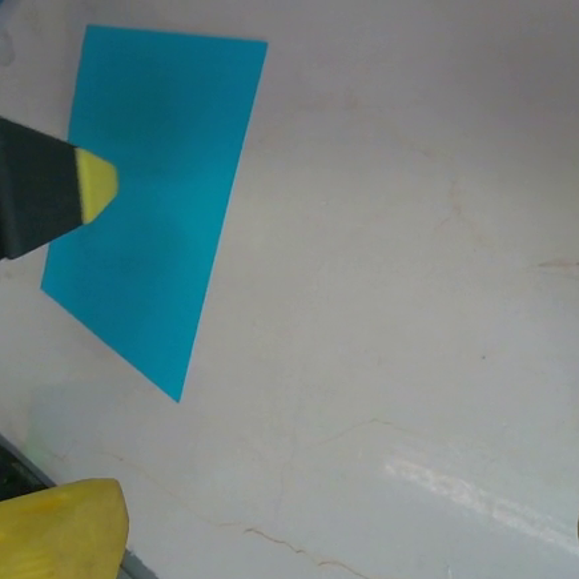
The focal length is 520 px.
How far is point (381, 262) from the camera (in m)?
0.21
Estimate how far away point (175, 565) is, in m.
0.30
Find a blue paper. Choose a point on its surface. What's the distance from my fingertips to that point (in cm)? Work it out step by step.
Where the fingertips would meet: pixel (353, 506), depth ≈ 9.4 cm
Blue paper: pixel (164, 100), depth ≈ 30.5 cm
Ahead = object depth - fingertip depth = 30.5 - 9.4 = 21.1 cm
Right of the fingertips ≈ -10.8 cm
Down from the fingertips ≈ -16.2 cm
Distance = √(ahead² + right² + down²) = √(21.1² + (-10.8)² + (-16.2)²) = 28.7 cm
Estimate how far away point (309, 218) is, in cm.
23.6
